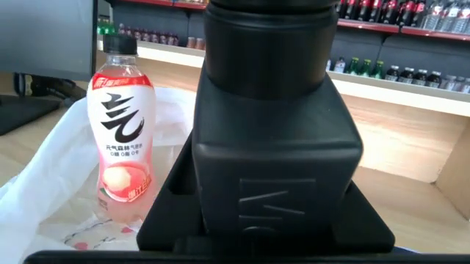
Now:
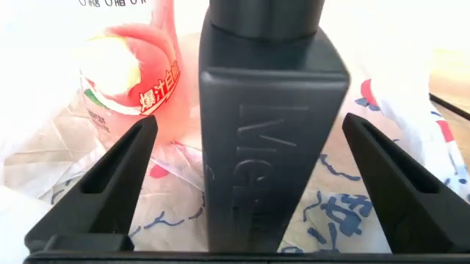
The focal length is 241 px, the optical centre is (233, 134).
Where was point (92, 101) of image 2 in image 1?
[103, 193]
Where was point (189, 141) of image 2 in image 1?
hidden
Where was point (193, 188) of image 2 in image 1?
hidden
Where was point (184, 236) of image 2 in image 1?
out of view
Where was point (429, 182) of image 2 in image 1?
on the gripper
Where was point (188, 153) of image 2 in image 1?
hidden
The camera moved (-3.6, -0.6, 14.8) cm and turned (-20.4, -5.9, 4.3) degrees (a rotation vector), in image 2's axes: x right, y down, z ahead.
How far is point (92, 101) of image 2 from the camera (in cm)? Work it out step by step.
Match in image 1: (103, 193)
Lens distortion: small
With the camera's turn undone = (103, 193) rotated by (20.4, 5.9, -4.3) degrees = (138, 113)
Disparity in x = 138 - 92 = 46 px
Pixels from centre = 138 - 233 = -95 px
Depth = (focal length * move right - pixels from centre * move ahead) / disparity = (241 * (-3.6) - (-95) * 14.8) / 46 = (-867.6 - (-1406)) / 46 = 538.4 / 46 = 11.7 cm
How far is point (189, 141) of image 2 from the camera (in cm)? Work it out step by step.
Match in image 1: hidden, so can't triangulate
Estimated depth: about 17.1 cm
